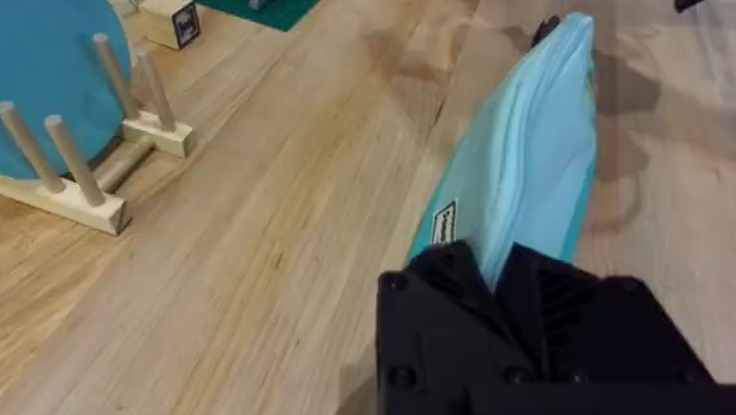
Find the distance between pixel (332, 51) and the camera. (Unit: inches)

15.6 in

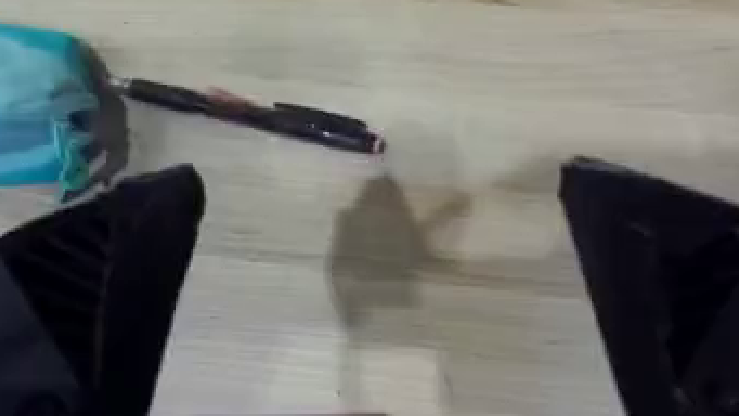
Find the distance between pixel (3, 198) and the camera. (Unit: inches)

16.1 in

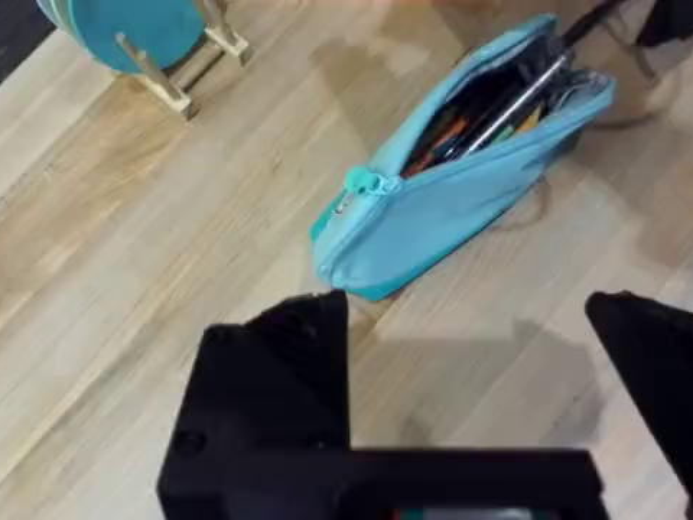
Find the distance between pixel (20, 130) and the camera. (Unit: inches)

18.5 in

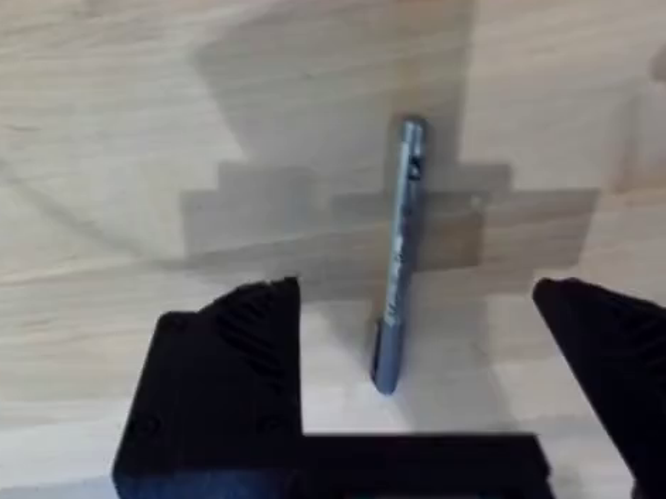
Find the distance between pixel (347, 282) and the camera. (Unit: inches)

9.7 in

